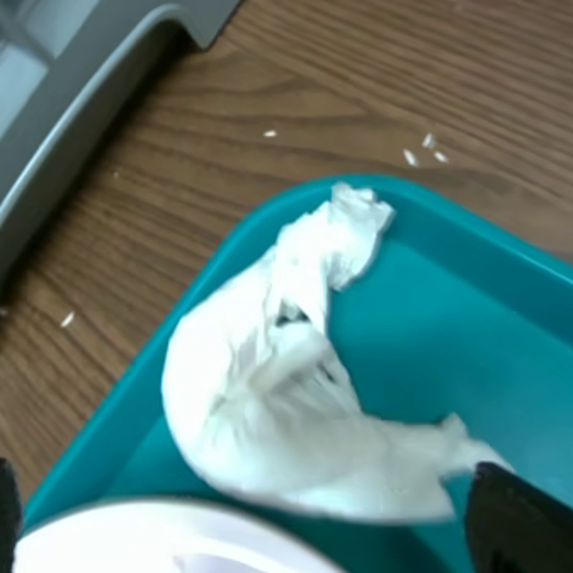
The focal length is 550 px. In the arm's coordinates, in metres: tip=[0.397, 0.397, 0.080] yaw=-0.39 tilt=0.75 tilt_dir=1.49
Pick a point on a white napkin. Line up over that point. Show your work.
White napkin: at (276, 437)
Spot straight below the gripper: (298, 475)
Error right in the picture ≈ -0.005 m
Error up in the picture ≈ 0.010 m
Picture right, in the arm's axes = (cos(yaw), sin(yaw)) = (cos(-0.39), sin(-0.39)) = (0.925, -0.380)
Picture up, in the arm's axes = (-sin(yaw), cos(yaw)) = (0.380, 0.925)
Move = error right * picture right + error up * picture up = -0.005 * (0.925, -0.380) + 0.010 * (0.380, 0.925) = (-0.001, 0.011) m
Target = tip + move = (0.397, 0.397) + (-0.001, 0.011) = (0.396, 0.408) m
Distance to move = sqrt((-0.001)^2 + 0.011^2) = 0.011 m
Already lined up (within 0.02 m)? 0.011 < 0.02, so yes
